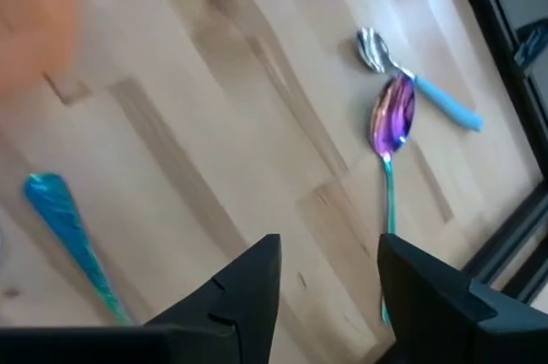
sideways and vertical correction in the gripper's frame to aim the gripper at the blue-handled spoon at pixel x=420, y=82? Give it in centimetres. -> The gripper should go 9.1 centimetres to the right and 3.5 centimetres up.
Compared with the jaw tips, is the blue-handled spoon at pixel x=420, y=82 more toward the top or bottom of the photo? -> The blue-handled spoon at pixel x=420, y=82 is closer to the top edge than the jaw tips.
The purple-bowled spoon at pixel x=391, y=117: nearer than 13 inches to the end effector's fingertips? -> yes
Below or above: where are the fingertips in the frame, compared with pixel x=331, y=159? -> In the frame, the fingertips are below pixel x=331, y=159.
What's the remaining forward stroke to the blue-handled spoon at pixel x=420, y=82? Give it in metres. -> Still 0.237 metres.
